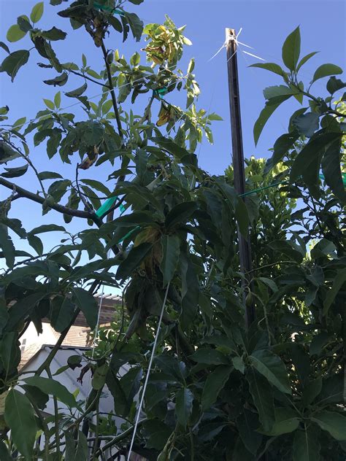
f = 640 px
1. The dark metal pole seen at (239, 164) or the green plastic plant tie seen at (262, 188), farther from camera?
dark metal pole
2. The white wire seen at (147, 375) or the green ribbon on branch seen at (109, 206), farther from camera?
green ribbon on branch
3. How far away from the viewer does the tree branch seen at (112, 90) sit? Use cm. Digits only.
309.3
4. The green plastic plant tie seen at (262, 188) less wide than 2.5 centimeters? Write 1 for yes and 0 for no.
1
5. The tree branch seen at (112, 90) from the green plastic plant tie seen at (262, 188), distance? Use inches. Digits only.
34.1
